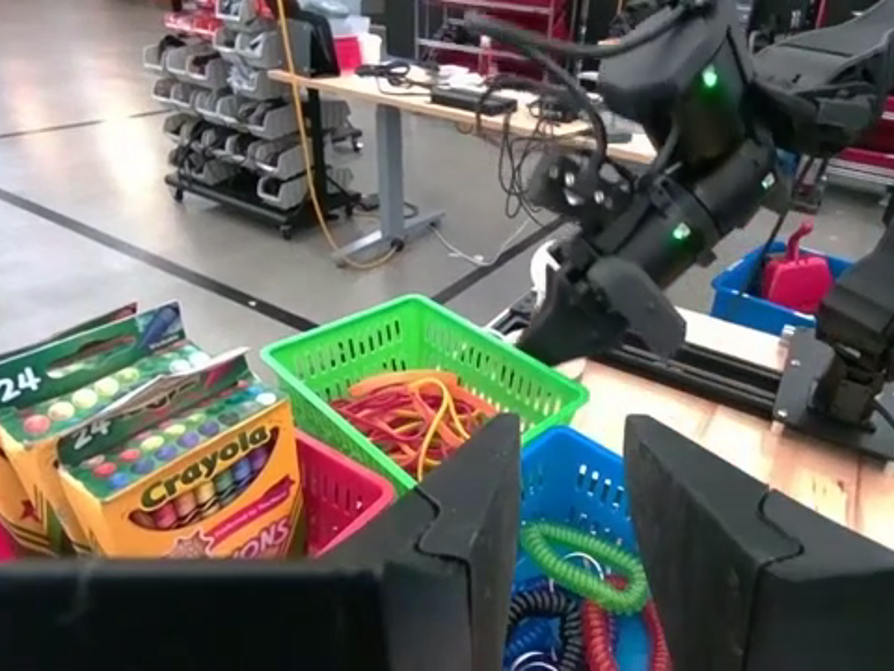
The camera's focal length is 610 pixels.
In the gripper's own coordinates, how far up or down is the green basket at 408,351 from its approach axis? down by 82 mm
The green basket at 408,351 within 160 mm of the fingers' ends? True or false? false
